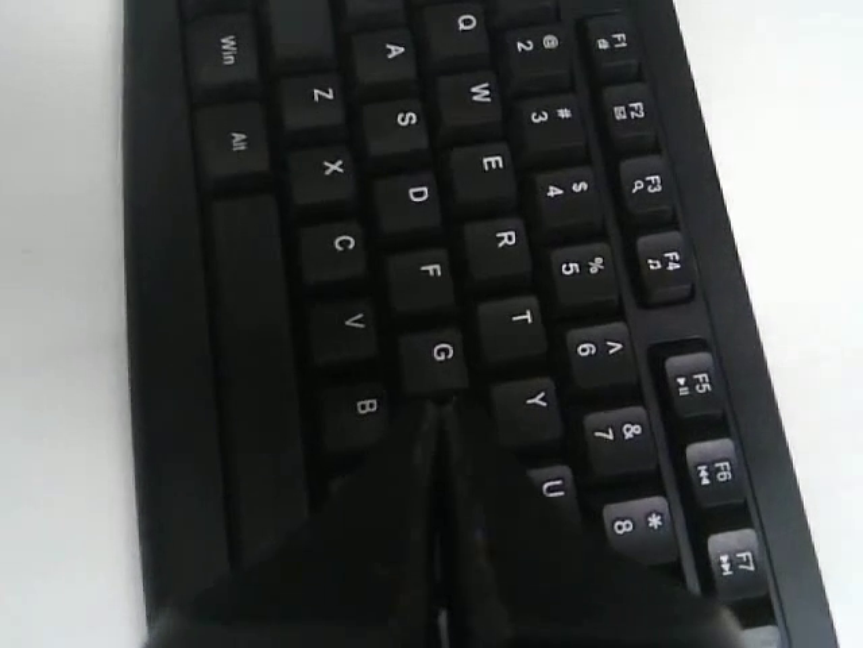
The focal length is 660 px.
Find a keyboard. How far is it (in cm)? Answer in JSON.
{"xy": [406, 201], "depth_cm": 15.7}
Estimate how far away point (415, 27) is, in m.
0.167
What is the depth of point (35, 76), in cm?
17.9
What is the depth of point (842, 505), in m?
0.167
